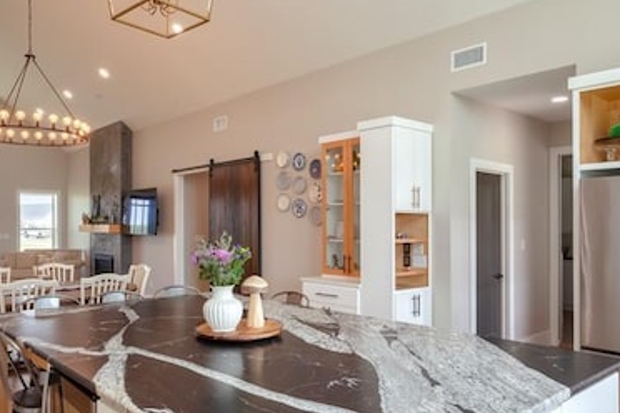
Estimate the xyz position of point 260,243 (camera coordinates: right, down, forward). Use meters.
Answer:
(-0.63, 0.49, 6.41)

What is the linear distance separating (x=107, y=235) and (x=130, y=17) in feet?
14.8

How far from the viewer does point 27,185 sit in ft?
37.1

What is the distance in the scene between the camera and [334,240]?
5.12m

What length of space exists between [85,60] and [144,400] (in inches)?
293

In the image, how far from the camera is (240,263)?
7.72 ft

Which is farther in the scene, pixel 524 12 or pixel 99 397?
pixel 524 12

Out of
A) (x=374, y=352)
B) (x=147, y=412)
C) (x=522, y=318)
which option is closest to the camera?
(x=147, y=412)

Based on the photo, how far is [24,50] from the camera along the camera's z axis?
338 inches

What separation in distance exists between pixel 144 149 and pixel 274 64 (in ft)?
12.4

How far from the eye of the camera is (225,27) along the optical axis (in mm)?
5771

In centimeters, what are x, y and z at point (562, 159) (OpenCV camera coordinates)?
(318, -57, 689)

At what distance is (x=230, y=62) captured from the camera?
630 cm

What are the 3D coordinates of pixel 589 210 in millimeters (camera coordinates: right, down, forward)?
(1737, 43, 3375)

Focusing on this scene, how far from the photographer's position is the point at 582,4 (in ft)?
13.1

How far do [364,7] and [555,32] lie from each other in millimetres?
1595

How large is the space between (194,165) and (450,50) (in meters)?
4.20

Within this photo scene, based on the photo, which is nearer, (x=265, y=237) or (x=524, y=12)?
(x=524, y=12)

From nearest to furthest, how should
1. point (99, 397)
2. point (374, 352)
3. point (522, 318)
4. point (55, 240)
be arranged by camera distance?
point (99, 397) < point (374, 352) < point (522, 318) < point (55, 240)

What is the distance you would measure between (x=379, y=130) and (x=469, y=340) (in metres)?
2.55

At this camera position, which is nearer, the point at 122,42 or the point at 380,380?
the point at 380,380

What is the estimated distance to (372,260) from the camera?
4473mm

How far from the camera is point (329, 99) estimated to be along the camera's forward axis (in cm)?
571
